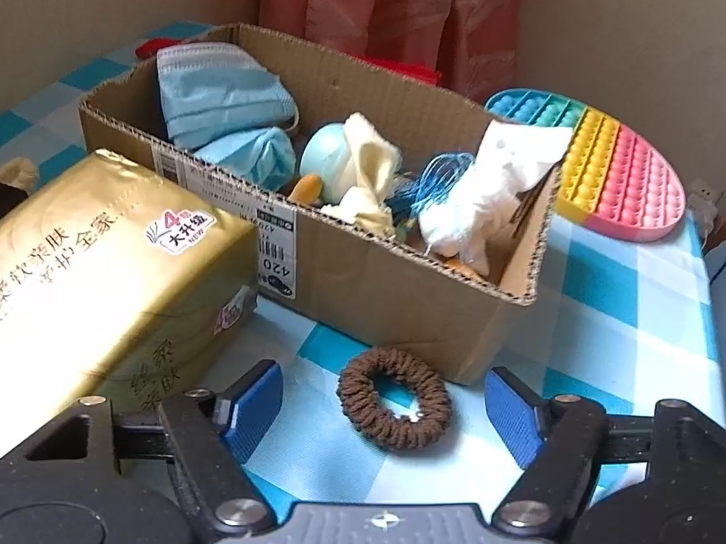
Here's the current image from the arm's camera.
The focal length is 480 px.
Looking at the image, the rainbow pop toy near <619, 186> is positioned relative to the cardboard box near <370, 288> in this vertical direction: up.
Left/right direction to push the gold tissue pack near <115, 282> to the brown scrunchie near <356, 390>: right.
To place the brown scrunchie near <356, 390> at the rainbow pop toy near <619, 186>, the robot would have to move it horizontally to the right in the image.
